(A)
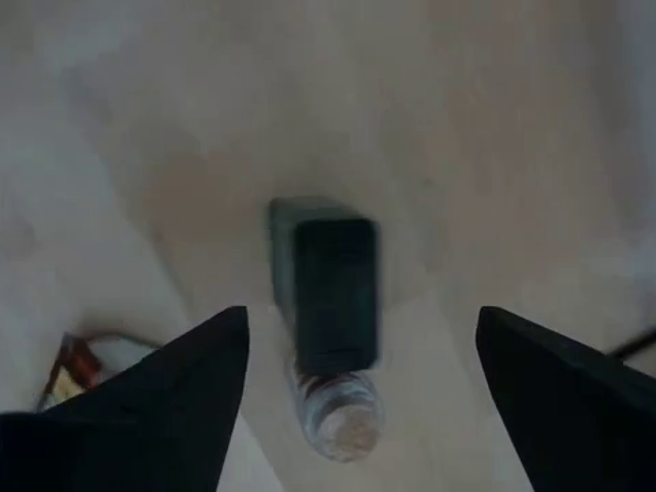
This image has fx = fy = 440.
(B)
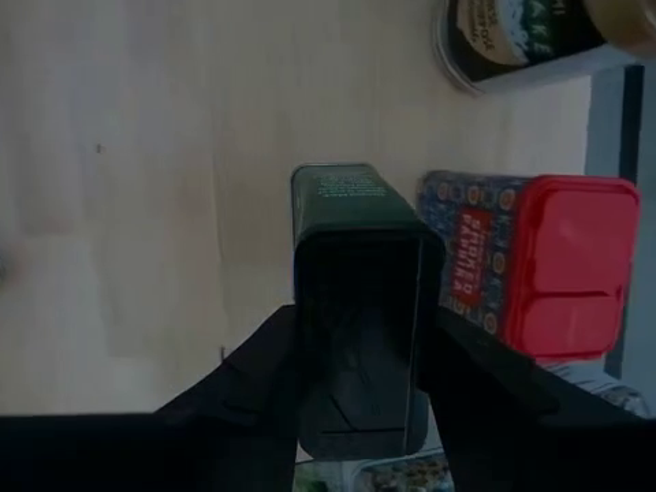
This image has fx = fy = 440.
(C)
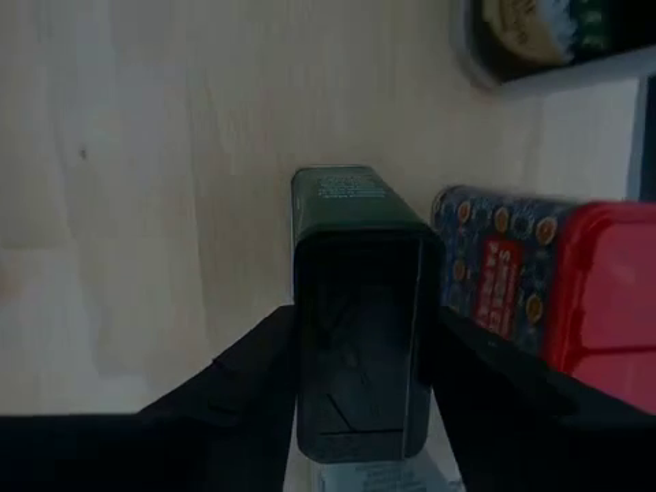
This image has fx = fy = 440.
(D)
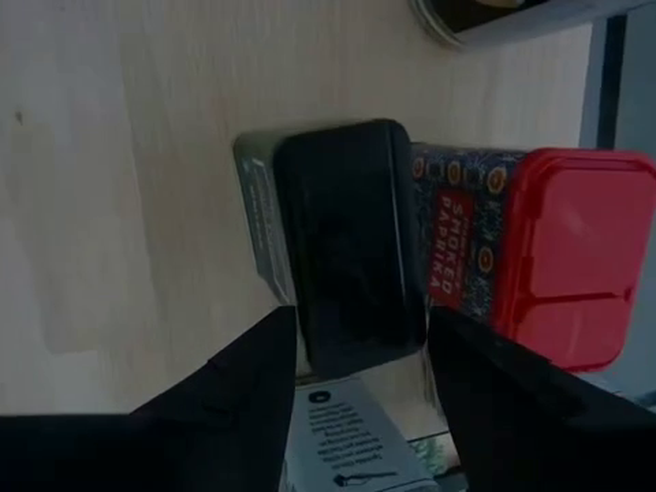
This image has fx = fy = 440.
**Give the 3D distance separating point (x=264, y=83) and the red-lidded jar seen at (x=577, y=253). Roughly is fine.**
~12 cm

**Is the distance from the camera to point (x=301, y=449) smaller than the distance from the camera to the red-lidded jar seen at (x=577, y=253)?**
no

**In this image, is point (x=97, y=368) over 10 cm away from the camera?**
yes

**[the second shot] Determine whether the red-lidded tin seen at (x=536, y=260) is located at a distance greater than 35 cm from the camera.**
no

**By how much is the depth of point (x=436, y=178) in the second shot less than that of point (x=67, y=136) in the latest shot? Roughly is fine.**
6 cm

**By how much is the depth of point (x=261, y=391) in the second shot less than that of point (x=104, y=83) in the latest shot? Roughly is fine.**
21 cm

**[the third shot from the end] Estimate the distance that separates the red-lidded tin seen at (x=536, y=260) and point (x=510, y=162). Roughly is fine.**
~10 cm

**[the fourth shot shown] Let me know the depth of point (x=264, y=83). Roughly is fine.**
~16 cm

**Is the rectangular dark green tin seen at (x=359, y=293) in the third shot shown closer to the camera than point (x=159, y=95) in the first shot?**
yes

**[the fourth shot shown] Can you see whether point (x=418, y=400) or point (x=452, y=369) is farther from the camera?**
point (x=418, y=400)

